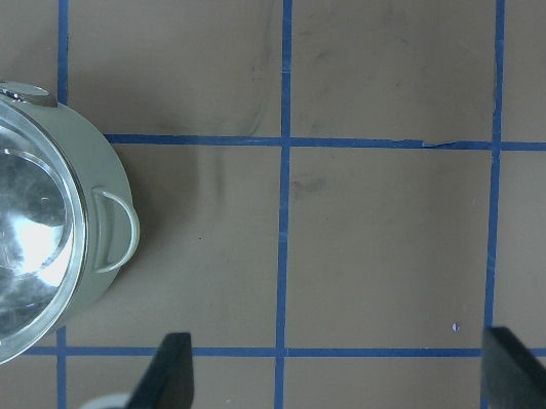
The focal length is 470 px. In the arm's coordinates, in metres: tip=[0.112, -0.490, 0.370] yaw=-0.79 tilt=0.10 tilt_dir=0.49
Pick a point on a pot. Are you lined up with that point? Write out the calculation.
Pot: pixel (52, 220)
Going straight down, the gripper lands at: (300, 217)
Gap right in the image: about -0.248 m
Gap up in the image: about 0.008 m
Image right, in the arm's axes = (cos(yaw), sin(yaw)) = (cos(-0.79), sin(-0.79)) = (0.704, -0.710)
Image up, in the arm's axes = (-sin(yaw), cos(yaw)) = (0.710, 0.704)
Move = gap right * image right + gap up * image up = -0.248 * (0.704, -0.710) + 0.008 * (0.710, 0.704) = (-0.169, 0.182) m
Target = tip + move = (0.112, -0.490) + (-0.169, 0.182) = (-0.057, -0.308) m
Length of the move = sqrt((-0.169)^2 + 0.182^2) = 0.248 m
Lined up (within 0.02 m)? 0.248 >= 0.02, so no
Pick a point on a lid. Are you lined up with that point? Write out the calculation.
Lid: pixel (25, 209)
Going straight down, the gripper lands at: (300, 217)
Gap right in the image: about -0.272 m
Gap up in the image: about 0.021 m
Image right, in the arm's axes = (cos(yaw), sin(yaw)) = (cos(-0.79), sin(-0.79)) = (0.704, -0.710)
Image up, in the arm's axes = (-sin(yaw), cos(yaw)) = (0.710, 0.704)
Move = gap right * image right + gap up * image up = -0.272 * (0.704, -0.710) + 0.021 * (0.710, 0.704) = (-0.177, 0.208) m
Target = tip + move = (0.112, -0.490) + (-0.177, 0.208) = (-0.065, -0.282) m
Length of the move = sqrt((-0.177)^2 + 0.208^2) = 0.273 m
Lined up (within 0.02 m)? 0.273 >= 0.02, so no
